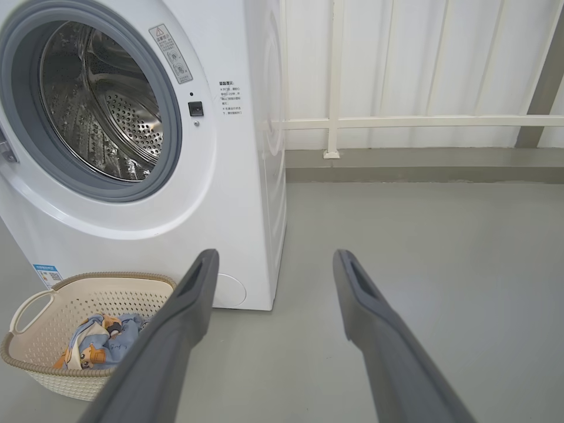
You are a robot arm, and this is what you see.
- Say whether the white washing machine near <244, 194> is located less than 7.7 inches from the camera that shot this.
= Nope
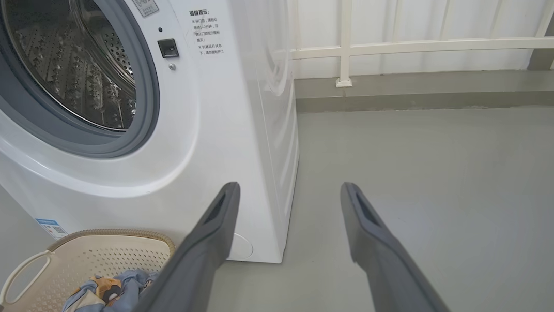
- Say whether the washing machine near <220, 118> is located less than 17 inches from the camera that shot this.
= Yep
